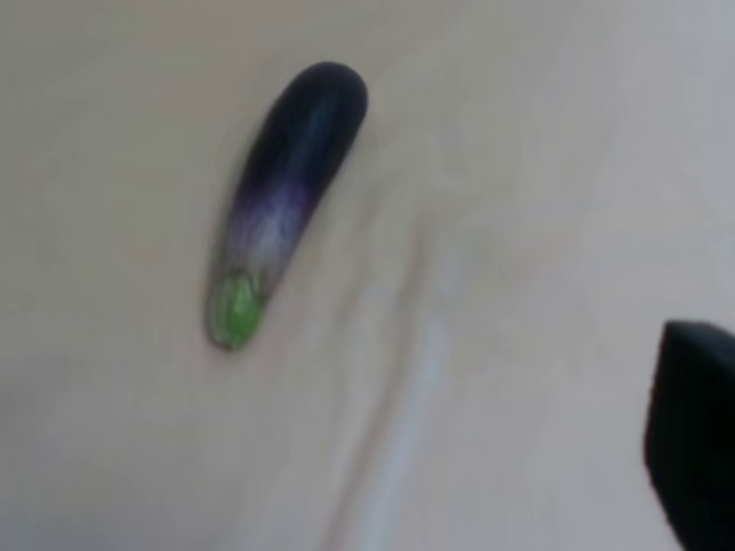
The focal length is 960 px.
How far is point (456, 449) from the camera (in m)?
0.393
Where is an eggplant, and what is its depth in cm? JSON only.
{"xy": [302, 143], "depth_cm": 43.9}
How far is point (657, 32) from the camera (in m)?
0.524
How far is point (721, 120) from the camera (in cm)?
48.5
